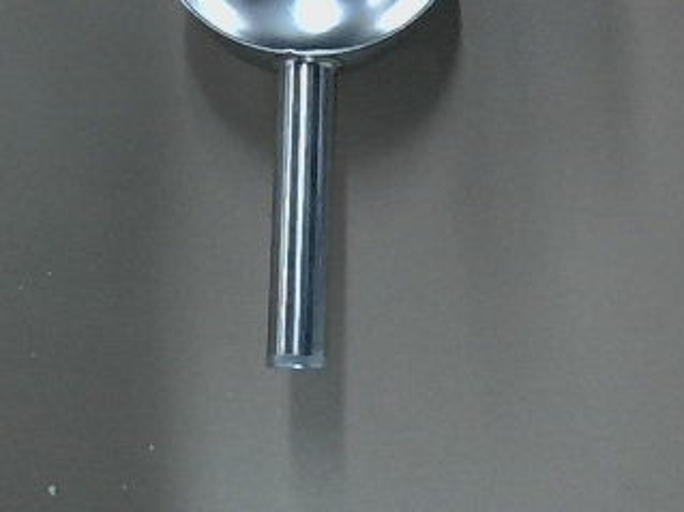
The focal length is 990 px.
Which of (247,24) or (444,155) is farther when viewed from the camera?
(444,155)

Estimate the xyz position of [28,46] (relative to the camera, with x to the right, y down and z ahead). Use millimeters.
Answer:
(-110, -74, 346)

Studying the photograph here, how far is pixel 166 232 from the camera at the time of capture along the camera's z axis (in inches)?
13.59

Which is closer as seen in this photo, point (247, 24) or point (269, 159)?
point (247, 24)

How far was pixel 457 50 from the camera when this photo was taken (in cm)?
34.7

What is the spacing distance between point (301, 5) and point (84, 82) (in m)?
0.084

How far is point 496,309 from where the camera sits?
34.5 cm

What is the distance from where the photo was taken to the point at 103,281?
0.345 metres

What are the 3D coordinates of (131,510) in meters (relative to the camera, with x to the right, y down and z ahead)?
(-0.073, 0.088, 0.343)

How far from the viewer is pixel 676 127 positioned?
1.139 ft

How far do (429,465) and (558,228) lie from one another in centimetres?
9.4

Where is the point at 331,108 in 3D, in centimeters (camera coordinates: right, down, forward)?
(-0.3, -4.6, 30.7)

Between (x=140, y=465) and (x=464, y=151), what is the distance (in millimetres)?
157

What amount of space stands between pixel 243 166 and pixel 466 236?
82mm

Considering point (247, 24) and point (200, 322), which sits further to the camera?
point (200, 322)

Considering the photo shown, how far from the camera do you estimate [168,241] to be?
13.59 inches

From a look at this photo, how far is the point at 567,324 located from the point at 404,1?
0.409 ft

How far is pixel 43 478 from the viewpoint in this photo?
34.3 cm

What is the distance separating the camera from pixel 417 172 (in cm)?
34.6

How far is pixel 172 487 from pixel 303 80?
148 millimetres

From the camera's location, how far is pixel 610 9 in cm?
34.8
